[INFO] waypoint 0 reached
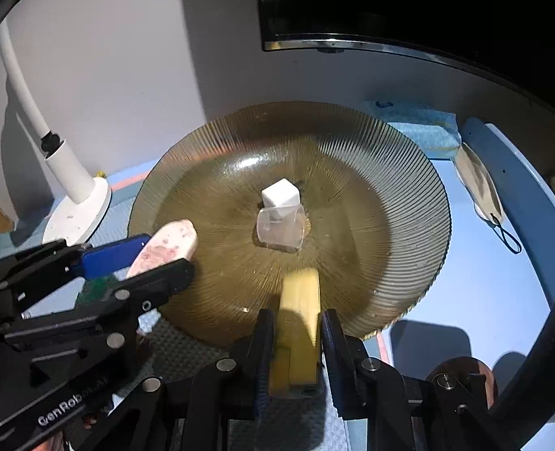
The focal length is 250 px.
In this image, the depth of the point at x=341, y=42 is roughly 0.179 m.
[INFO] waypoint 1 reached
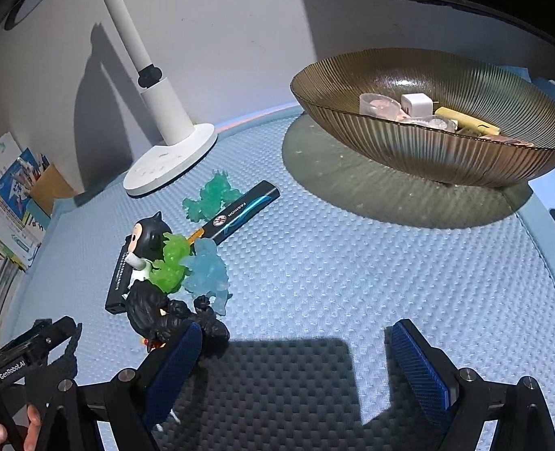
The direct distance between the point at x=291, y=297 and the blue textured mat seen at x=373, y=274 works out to 0.050 m.
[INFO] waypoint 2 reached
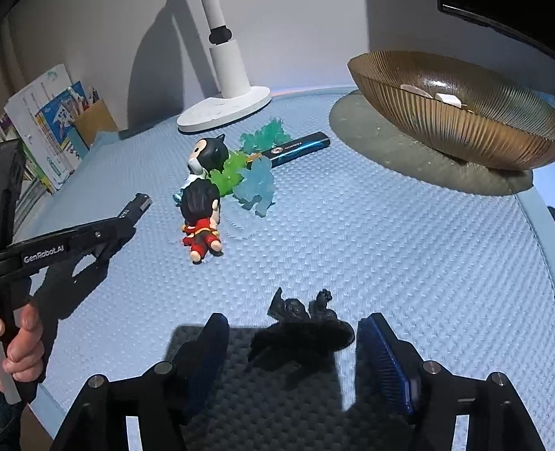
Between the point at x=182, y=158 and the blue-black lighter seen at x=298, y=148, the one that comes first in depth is the blue-black lighter seen at x=298, y=148.
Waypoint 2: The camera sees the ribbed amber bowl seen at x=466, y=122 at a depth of 0.122 m.
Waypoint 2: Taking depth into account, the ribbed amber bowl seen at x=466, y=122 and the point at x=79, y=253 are 0.300 m apart.
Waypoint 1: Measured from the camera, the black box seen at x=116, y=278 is 0.187 m away.
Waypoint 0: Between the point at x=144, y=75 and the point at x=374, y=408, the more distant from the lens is the point at x=144, y=75.
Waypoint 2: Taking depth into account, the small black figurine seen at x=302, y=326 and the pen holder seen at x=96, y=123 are 0.638 m apart.
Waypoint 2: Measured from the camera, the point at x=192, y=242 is 0.173 m away.
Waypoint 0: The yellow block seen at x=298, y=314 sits 0.124 m from the camera.
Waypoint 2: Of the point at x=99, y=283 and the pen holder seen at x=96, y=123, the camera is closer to the point at x=99, y=283.
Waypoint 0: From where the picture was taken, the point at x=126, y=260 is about 0.136 m away.
